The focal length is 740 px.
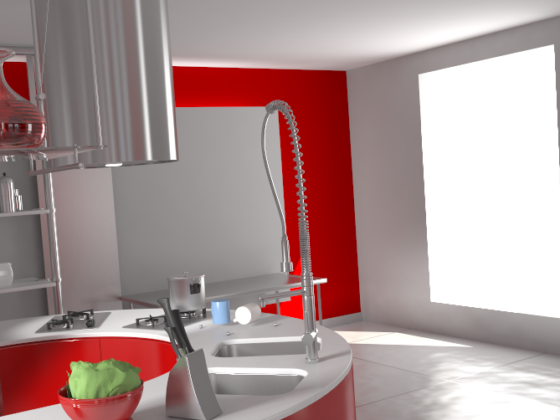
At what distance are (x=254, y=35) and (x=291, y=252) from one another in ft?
8.17

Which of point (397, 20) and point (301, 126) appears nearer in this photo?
point (397, 20)

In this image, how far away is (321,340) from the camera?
115 inches

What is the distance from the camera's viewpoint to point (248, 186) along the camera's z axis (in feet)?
21.9

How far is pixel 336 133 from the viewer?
764 cm

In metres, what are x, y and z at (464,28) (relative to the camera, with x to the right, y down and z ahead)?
(1.43, -1.41, 5.89)

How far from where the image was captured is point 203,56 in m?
6.22

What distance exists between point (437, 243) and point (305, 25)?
2693 millimetres

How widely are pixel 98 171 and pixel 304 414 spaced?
4054mm

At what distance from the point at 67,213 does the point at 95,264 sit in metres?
0.46

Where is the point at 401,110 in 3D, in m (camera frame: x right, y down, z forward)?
(1.14, -0.94, 7.11)

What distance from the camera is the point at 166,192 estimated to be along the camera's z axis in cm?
620

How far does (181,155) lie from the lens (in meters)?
6.28

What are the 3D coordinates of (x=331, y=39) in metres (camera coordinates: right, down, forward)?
(0.40, -1.34, 5.93)

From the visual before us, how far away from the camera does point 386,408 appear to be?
190 inches

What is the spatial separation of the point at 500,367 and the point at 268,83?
11.0ft

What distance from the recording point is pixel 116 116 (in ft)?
10.8

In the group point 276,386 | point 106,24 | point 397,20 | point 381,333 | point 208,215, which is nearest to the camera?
point 276,386

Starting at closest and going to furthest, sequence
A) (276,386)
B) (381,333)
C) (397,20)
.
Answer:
1. (276,386)
2. (397,20)
3. (381,333)

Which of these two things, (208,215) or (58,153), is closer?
(58,153)

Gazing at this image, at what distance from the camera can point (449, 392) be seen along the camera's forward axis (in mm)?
5083

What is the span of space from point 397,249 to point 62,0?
4.73 m

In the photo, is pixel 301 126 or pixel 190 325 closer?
pixel 190 325
